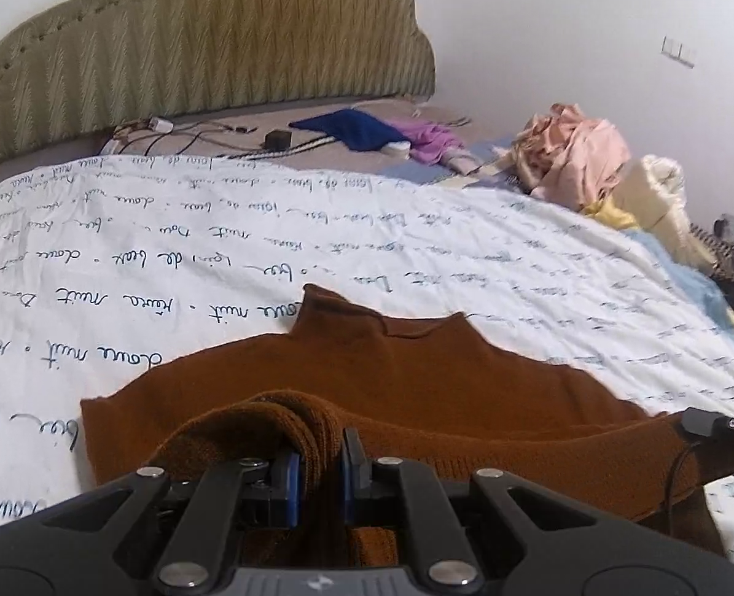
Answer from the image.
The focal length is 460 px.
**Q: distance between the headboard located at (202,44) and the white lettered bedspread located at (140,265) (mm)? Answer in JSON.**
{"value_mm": 858}

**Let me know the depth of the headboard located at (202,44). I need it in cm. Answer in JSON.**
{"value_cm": 96.4}

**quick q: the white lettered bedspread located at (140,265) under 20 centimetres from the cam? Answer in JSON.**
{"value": false}

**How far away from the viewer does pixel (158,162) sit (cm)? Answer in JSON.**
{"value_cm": 58.1}

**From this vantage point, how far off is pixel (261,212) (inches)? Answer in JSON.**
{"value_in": 20.8}

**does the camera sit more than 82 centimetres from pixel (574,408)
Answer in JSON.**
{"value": false}

